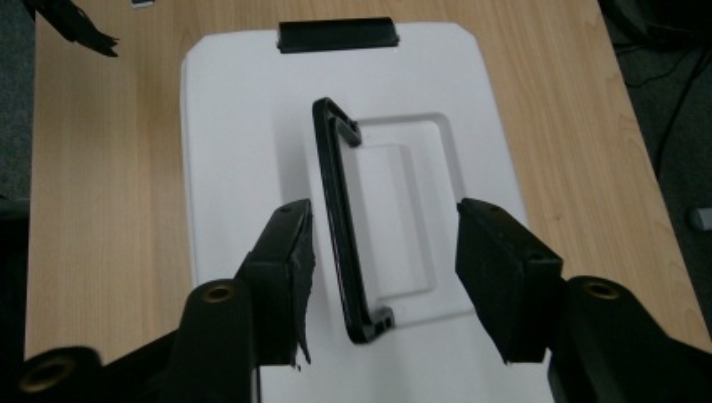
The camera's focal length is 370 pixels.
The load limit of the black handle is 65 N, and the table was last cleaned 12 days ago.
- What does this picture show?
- A robot gripper's two black fingers are open above a white lid-like object with a black handle, resting on a wooden-looking table.
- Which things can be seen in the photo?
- In view are two black gripper fingers, a white object with a black handle and a black clip-like piece, a wood-grain table, dark flooring and some cables.
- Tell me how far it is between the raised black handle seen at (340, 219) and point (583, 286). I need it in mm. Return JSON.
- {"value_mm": 101}
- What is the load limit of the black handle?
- The load limit of the black handle is 65 N.
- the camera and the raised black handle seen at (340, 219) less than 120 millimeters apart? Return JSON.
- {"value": false}
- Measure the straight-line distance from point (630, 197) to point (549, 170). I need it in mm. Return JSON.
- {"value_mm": 93}
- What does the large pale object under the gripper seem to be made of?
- It seems to be made of plastic.
